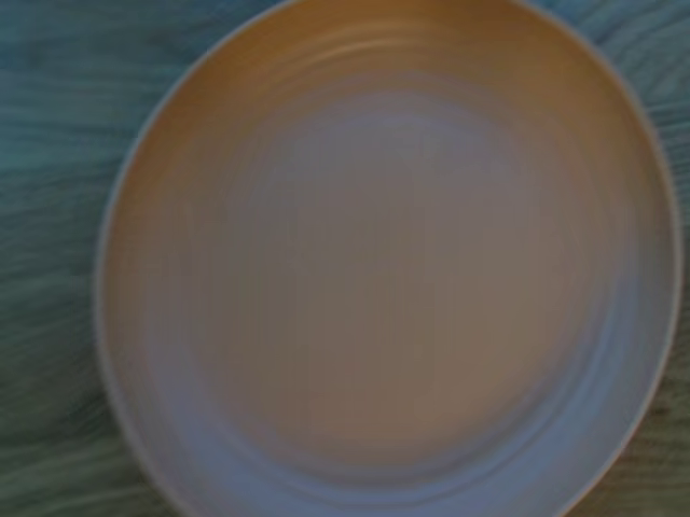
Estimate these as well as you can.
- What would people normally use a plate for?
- Serving or holding food
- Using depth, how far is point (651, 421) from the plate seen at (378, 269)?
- It comes to 12.1 cm.
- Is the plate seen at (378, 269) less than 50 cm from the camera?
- yep
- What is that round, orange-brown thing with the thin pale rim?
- It looks like an empty plate or shallow dish.
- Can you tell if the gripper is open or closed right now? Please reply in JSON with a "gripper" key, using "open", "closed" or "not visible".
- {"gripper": "not visible"}
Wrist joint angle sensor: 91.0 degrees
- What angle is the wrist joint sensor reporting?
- The wrist joint sensor reports 91.0 degrees.
